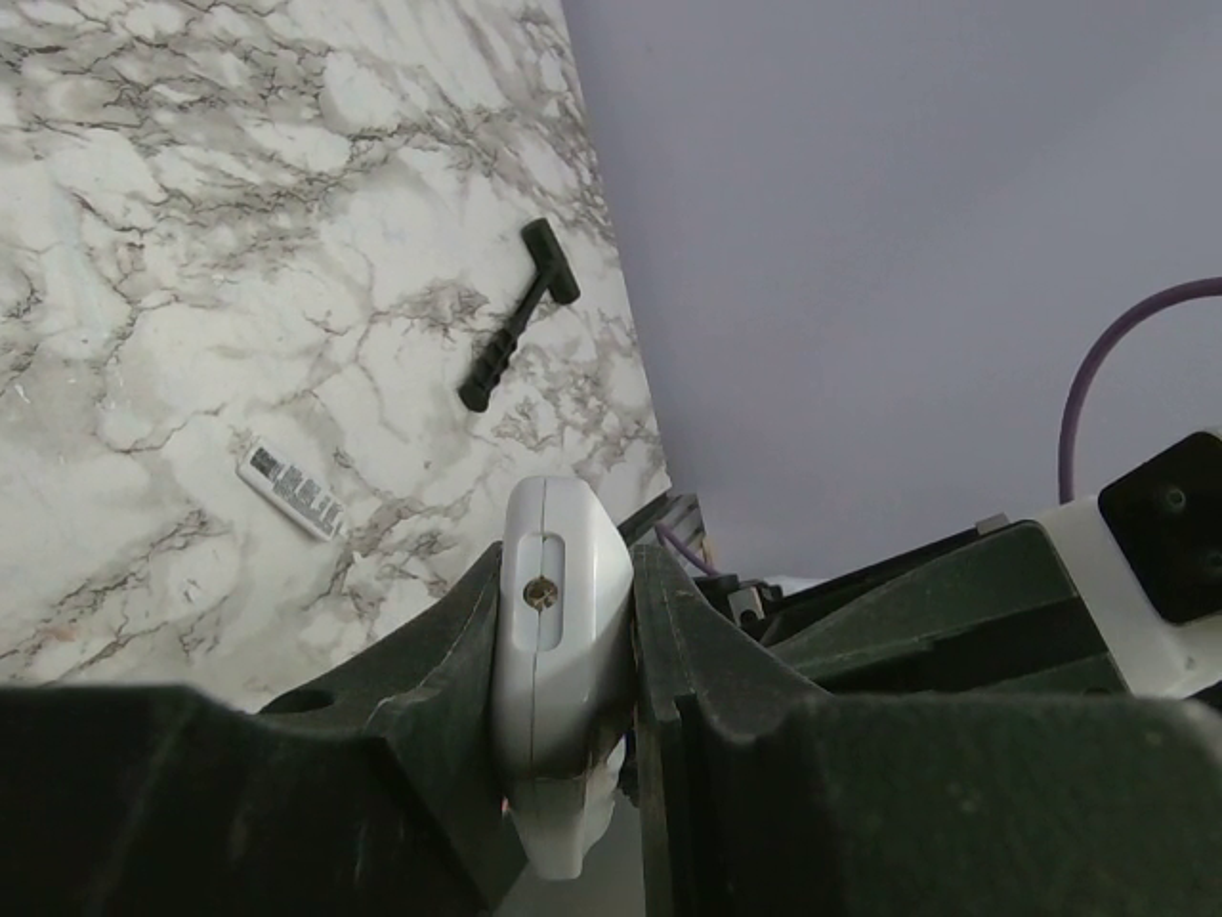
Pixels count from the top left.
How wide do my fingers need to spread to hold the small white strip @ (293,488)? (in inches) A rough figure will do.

Around 1 inch across.

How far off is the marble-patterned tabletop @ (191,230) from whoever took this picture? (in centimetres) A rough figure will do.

Approximately 32 centimetres.

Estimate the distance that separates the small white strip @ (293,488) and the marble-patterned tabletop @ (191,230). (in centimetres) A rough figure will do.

The distance is about 12 centimetres.

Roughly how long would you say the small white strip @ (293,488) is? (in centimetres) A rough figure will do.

It's 6 centimetres long.

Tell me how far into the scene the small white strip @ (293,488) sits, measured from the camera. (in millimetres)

Roughly 349 millimetres.

